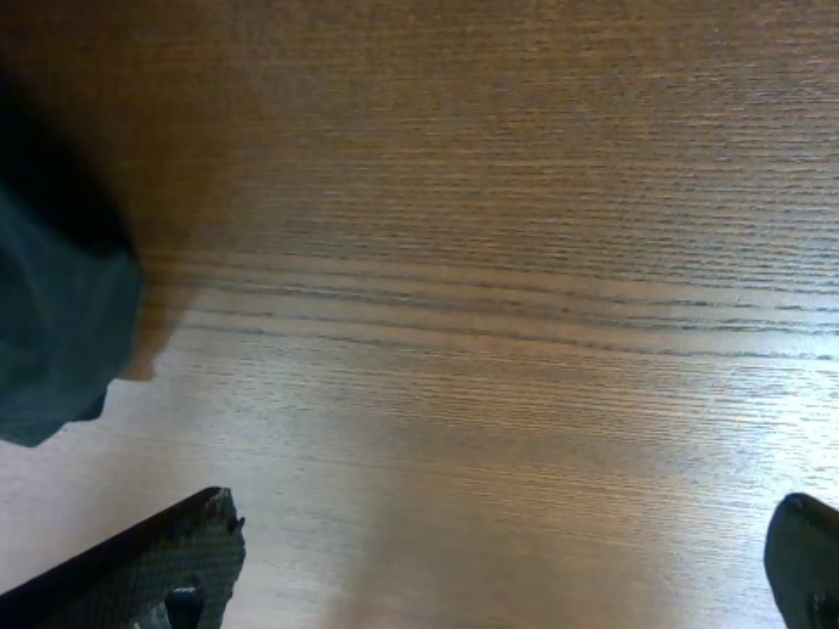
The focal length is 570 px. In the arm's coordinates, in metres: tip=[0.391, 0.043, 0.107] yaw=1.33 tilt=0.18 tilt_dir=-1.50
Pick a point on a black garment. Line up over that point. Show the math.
Black garment: pixel (44, 271)
Going straight down, the gripper lands at: (562, 259)
Offset right in the picture ≈ -0.177 m
Offset up in the picture ≈ -0.004 m
Picture right, in the arm's axes = (cos(yaw), sin(yaw)) = (cos(1.33), sin(1.33)) = (0.238, 0.971)
Picture up, in the arm's axes = (-sin(yaw), cos(yaw)) = (-0.971, 0.238)
Move = offset right × picture right + offset up × picture up = -0.177 × (0.238, 0.971) + (-0.004) × (-0.971, 0.238) = (-0.038, -0.173) m
Target = tip + move = (0.391, 0.043) + (-0.038, -0.173) = (0.353, -0.130) m
Length of the move = √((-0.038)² + (-0.173)²) = 0.177 m
Lined up before moving (within 0.02 m)? 0.177 ≥ 0.02, so no
